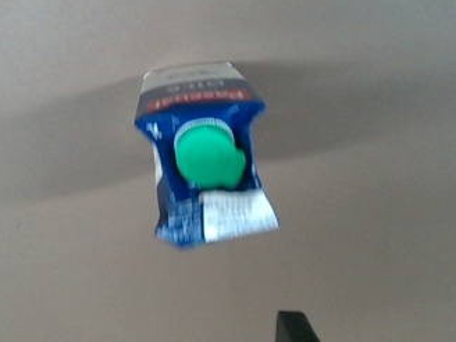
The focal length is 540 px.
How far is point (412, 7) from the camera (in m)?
0.45
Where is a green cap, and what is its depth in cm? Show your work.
Location: (210, 161)
Endpoints: (175, 154), (243, 154)
Size in pixels = 243 - 175 = 68 px
True size ≈ 3.5 cm
Depth = focal length * true size / size in pixels = 540 * 3.5 / 68 = 27.8 cm
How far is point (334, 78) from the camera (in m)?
0.46
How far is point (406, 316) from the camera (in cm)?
51.6
